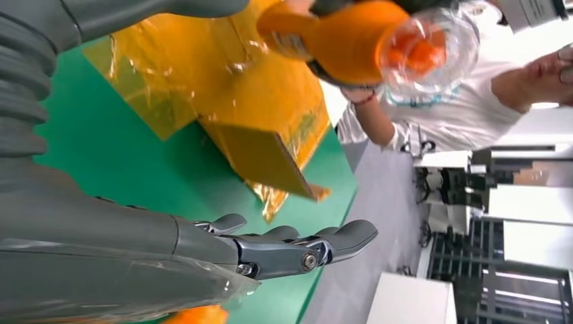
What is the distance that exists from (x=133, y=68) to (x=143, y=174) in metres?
0.11

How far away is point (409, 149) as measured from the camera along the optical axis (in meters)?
1.02

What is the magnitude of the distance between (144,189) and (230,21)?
27.1 cm

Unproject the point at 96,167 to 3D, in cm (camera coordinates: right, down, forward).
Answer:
(-17.5, 0.1, 26.7)

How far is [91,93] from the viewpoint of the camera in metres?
0.27

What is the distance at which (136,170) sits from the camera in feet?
0.98

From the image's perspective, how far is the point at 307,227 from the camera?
607mm

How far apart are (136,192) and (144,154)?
39 mm

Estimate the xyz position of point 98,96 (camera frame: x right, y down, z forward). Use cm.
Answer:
(-17.5, -6.6, 27.0)

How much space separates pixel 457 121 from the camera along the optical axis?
952 millimetres

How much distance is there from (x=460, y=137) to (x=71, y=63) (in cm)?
103.3

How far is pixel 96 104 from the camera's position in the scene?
268mm

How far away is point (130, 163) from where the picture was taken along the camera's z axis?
29.2 cm

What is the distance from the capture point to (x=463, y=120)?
942mm

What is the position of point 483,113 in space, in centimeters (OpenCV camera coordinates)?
(62.6, -16.7, 91.2)

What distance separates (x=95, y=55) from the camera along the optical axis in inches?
10.61
